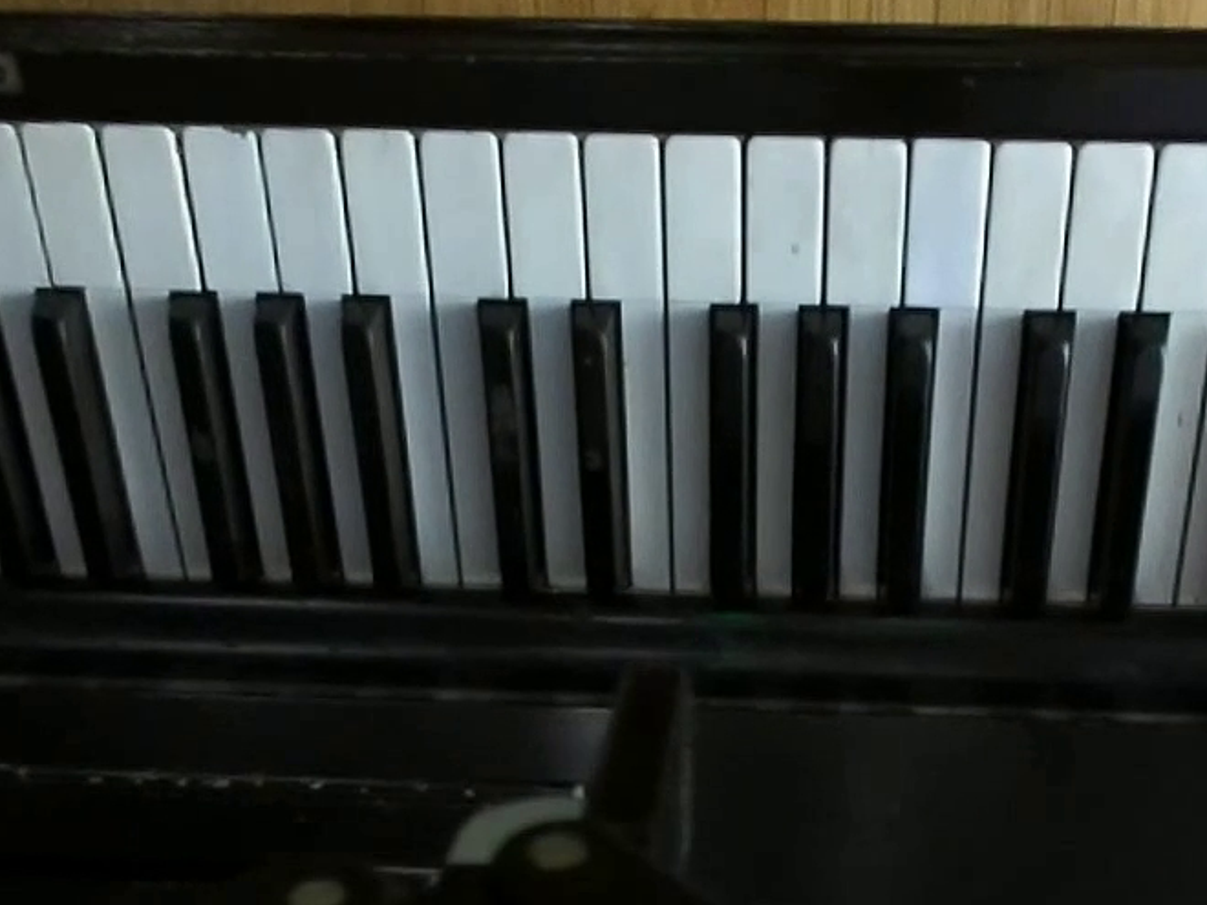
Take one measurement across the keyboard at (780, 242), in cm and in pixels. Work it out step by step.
Real size ≈ 17.9 cm
Edge pixels: (774, 607), (785, 30)
Size in the image = √((785 − 774)² + (607 − 30)²) = 577 px
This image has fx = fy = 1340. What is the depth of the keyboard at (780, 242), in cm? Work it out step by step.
Distance from the camera = focal length × real size ÷ size in the image = 1340 × 17.9 ÷ 577 = 41.6 cm
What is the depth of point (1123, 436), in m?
0.407
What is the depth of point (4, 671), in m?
0.427
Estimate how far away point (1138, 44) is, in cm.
39.5
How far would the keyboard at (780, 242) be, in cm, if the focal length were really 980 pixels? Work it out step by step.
Distance from the camera = focal length × real size ÷ size in the image = 980 × 17.9 ÷ 577 = 30.4 cm
